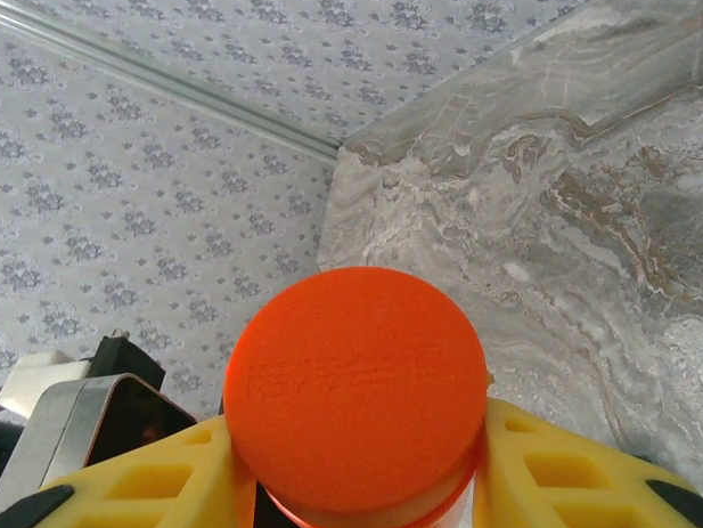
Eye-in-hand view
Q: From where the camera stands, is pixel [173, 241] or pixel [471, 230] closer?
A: pixel [471, 230]
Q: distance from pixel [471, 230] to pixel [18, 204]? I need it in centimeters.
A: 62.5
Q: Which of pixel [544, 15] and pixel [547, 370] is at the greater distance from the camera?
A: pixel [544, 15]
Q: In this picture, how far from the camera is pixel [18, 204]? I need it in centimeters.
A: 63.1
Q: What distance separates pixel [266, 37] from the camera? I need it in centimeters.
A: 59.7
